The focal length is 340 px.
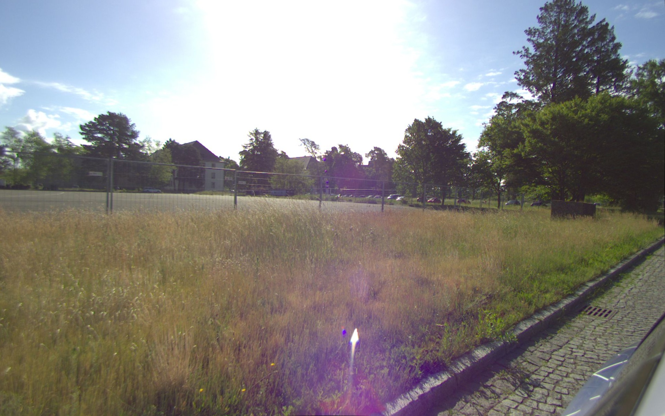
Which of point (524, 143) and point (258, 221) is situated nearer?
point (258, 221)

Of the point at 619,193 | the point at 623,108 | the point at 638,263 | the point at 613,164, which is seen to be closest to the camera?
the point at 638,263

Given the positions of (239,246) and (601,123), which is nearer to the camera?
(239,246)

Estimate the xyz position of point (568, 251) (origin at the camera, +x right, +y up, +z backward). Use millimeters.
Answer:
(5731, -1083, -8183)

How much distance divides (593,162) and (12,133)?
104 m

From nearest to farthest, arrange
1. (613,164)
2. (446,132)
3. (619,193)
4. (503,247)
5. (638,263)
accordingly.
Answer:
(503,247)
(638,263)
(613,164)
(619,193)
(446,132)

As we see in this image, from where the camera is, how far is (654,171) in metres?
28.4

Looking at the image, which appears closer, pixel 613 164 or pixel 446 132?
pixel 613 164

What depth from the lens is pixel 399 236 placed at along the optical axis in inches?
307

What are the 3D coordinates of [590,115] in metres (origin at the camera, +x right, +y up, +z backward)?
(23.26, 7.57, -30.49)

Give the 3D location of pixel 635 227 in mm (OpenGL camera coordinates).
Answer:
(12987, -975, -14529)

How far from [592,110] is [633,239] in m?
25.0

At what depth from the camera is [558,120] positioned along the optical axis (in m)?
31.0

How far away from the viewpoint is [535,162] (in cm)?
3388

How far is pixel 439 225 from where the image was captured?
9.54 meters

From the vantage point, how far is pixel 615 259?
27.3 feet

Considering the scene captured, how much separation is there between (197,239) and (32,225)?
1944 millimetres

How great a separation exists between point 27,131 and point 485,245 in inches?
3964

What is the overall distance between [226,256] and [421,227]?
6.15 meters

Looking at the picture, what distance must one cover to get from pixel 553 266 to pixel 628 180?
30.8 metres

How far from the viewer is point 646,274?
7.81 metres

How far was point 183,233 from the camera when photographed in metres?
5.85

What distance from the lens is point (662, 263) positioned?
9.20 metres
